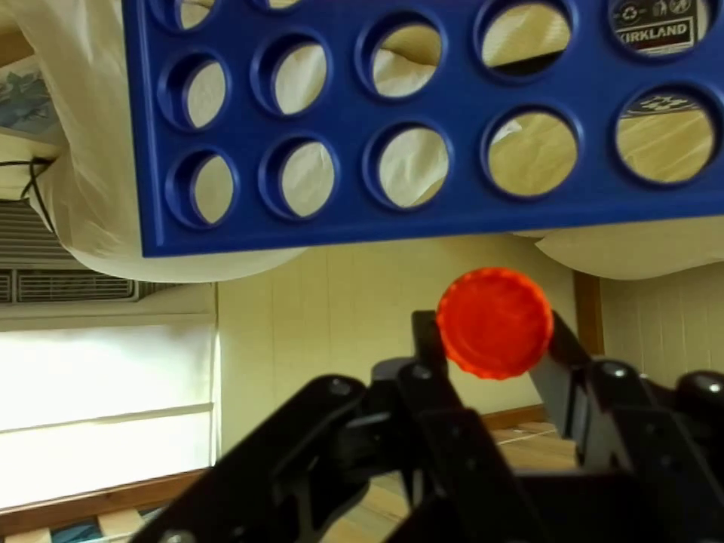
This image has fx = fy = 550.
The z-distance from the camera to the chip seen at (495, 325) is 14.8 centimeters.
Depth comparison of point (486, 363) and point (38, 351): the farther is point (38, 351).
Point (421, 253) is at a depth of 171.3 centimeters.
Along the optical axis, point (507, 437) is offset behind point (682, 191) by 145.8 centimeters.
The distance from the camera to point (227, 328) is 139.5 centimeters.
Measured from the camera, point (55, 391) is 118.9 centimeters away.
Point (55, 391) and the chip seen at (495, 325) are 126.3 centimeters apart.
